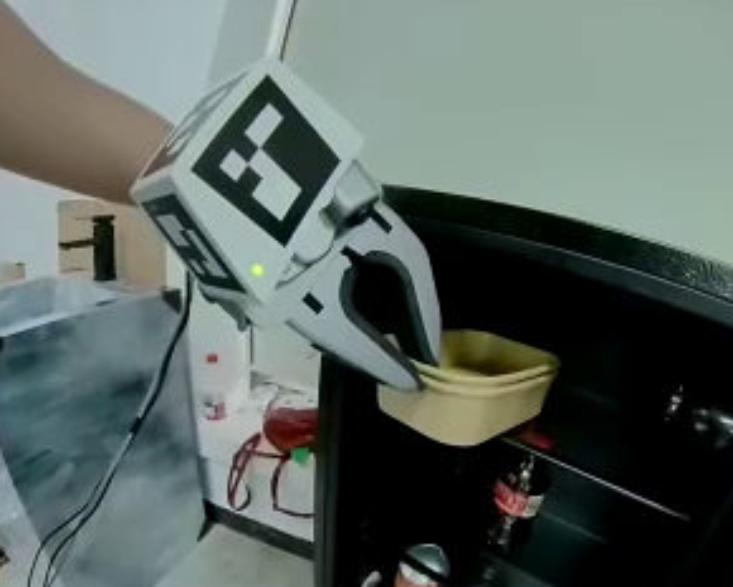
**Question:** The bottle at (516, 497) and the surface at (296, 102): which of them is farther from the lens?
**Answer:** the bottle at (516, 497)

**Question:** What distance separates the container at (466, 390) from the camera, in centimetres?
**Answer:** 24.2 cm

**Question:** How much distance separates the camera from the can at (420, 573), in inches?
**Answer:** 14.6 in

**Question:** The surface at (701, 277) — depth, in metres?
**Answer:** 0.171 m

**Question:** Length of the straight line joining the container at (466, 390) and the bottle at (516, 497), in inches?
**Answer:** 9.2 in

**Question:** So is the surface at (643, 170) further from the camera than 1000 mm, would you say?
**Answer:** no

